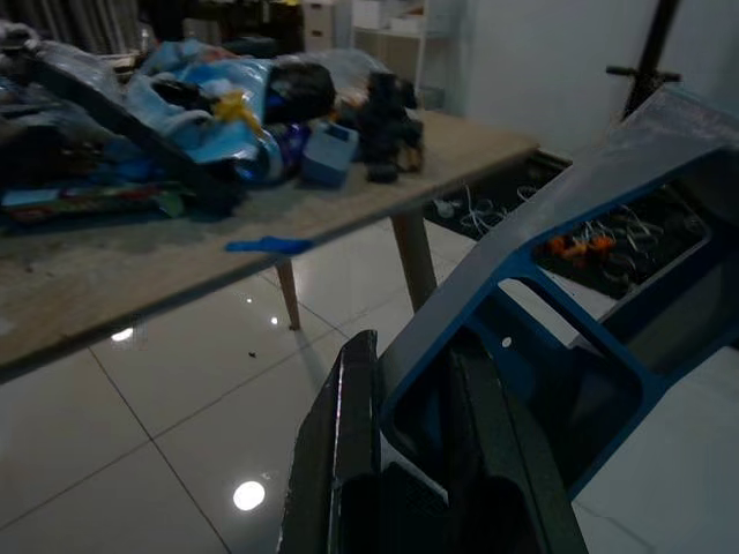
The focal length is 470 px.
From the camera's viewpoint, the farther of point <334, 459> and point <143, 162> is point <143, 162>.
The real-world distance between point <143, 162> and point <366, 134> is approximately 237mm.
Of point <366, 134> and point <351, 382>, the more distant from the viewpoint is point <366, 134>.
Comparing point <704, 170> with point <52, 244>, the object at greater depth is point <52, 244>.
From the viewpoint of this photo, point <443, 416> is 83mm away.
